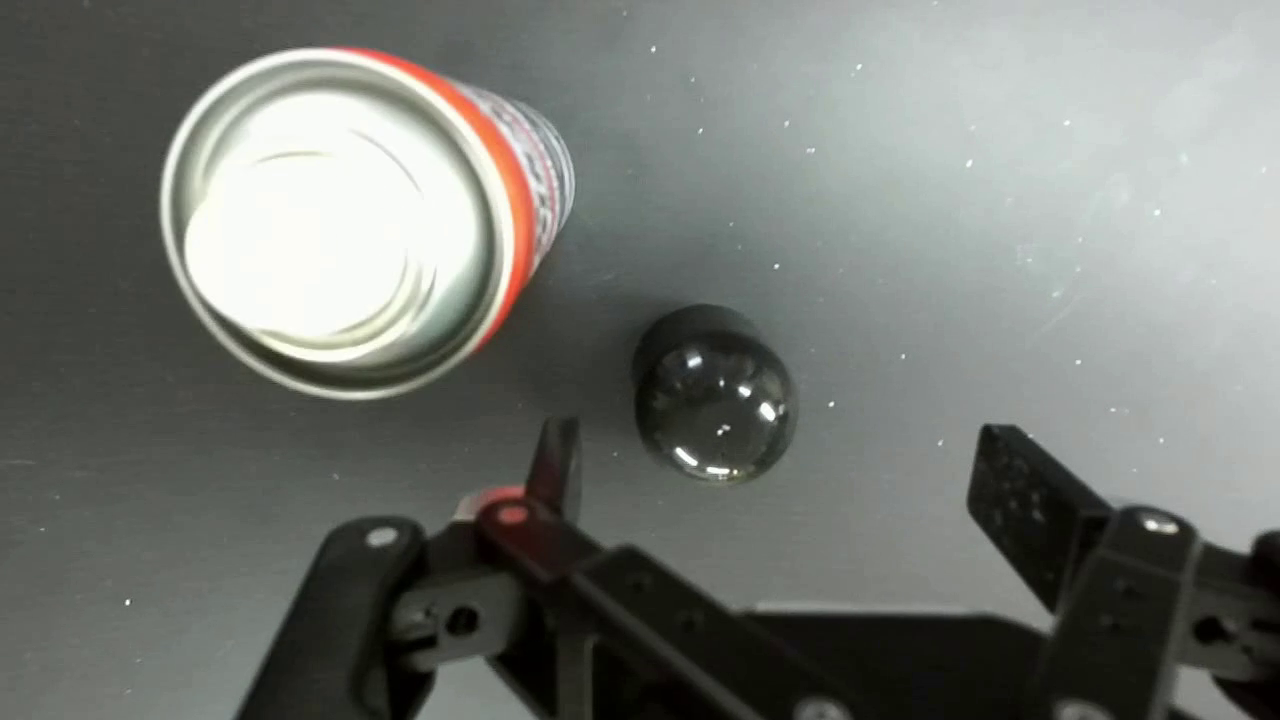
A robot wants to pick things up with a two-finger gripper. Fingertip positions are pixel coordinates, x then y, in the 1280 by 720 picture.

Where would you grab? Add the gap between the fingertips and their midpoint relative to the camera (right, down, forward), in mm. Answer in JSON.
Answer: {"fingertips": [[607, 423], [813, 350]], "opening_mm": 73, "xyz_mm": [22, 8, 247]}

